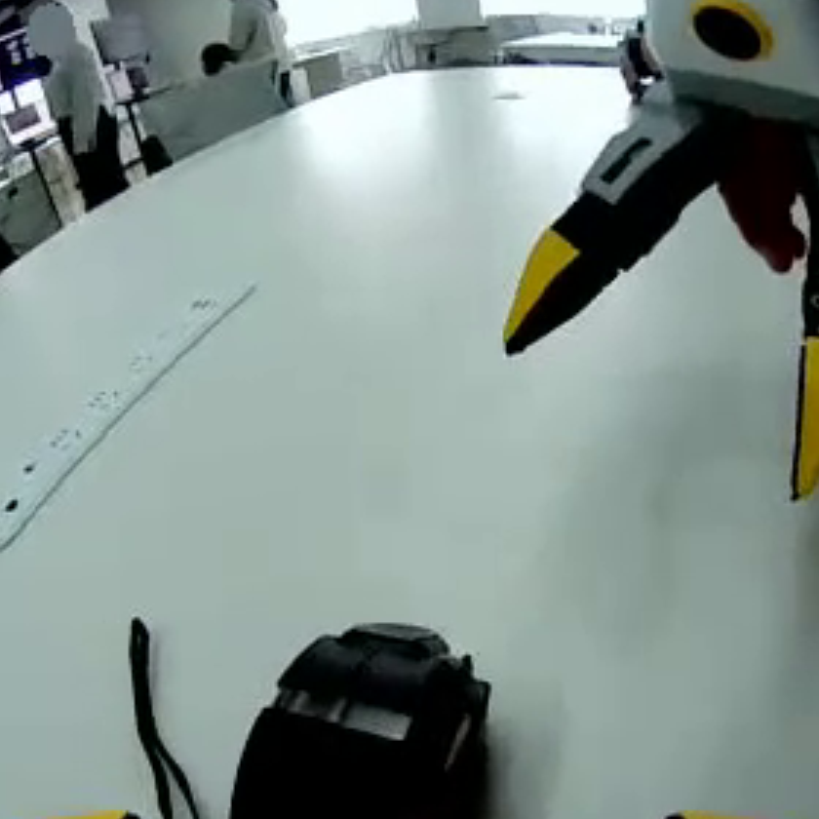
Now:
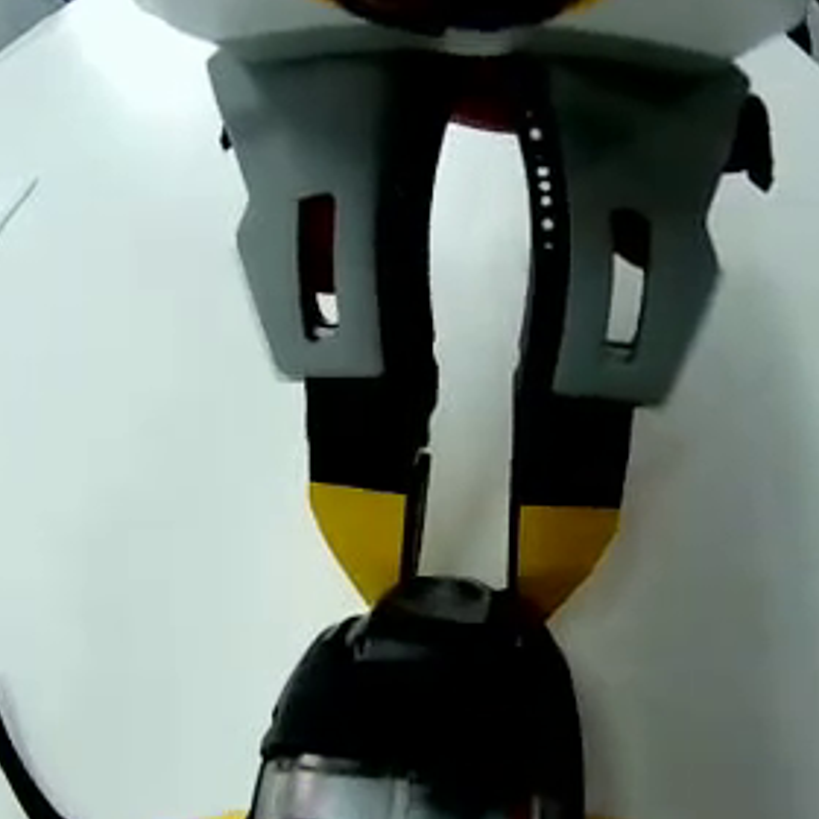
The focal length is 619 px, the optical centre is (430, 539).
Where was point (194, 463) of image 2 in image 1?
[360, 550]
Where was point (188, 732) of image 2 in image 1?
hidden
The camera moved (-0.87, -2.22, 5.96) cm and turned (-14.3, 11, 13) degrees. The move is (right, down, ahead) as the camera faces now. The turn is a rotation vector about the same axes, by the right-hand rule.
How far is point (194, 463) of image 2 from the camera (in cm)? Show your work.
Same point in image 1: (360, 550)
Lens distortion: too large to triangulate
Depth ≈ 18.8 cm
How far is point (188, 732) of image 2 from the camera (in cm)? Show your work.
Same point in image 1: hidden, so can't triangulate
Depth ≈ 15.3 cm
